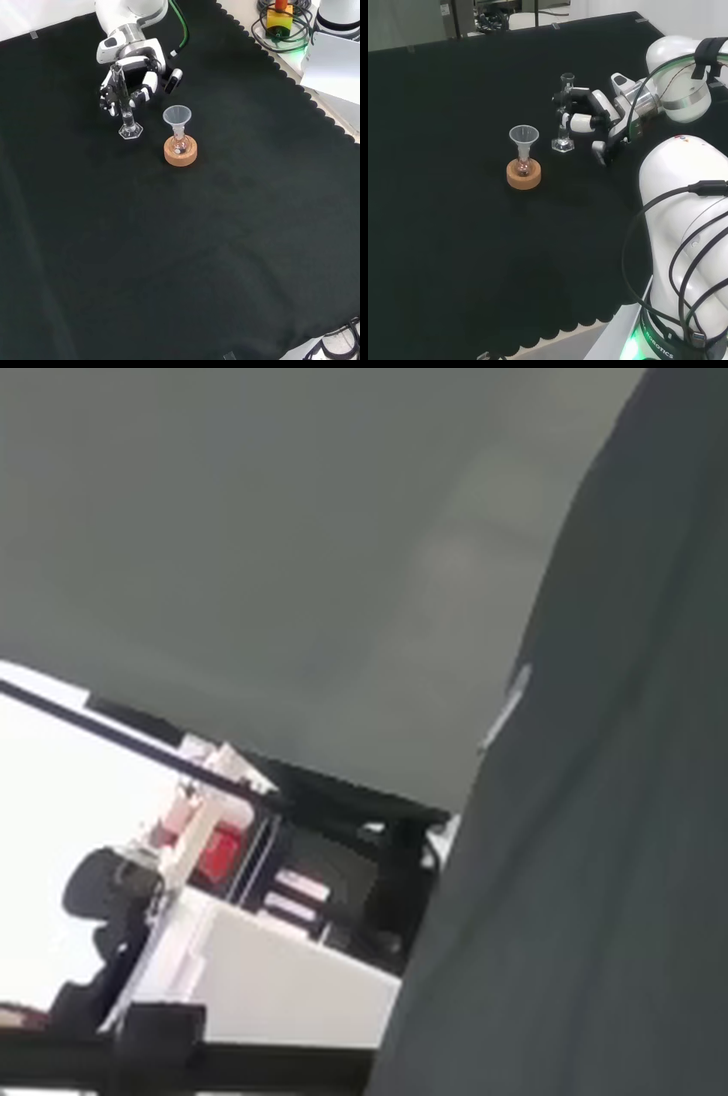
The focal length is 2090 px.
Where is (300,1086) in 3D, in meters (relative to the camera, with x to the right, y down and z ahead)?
(-0.023, 0.135, 0.824)

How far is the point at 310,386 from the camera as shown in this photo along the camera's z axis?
1.159 m

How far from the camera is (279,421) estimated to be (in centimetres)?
118.2

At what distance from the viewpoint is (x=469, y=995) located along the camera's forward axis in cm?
64.8

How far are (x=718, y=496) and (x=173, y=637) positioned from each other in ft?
2.511

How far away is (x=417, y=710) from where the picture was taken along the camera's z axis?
134.1 cm

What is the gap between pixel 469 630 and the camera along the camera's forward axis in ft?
4.179

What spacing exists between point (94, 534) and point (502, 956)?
729 mm

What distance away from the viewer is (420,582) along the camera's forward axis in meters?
1.254

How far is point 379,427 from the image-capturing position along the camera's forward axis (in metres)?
1.168

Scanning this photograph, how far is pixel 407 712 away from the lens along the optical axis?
134.7 cm

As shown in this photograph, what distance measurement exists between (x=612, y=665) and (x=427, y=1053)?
0.135 m

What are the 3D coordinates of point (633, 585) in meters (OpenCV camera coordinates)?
(0.089, -0.048, 0.693)

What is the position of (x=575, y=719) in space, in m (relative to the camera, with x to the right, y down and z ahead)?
(0.068, -0.004, 0.679)

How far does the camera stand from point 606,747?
2.008 ft
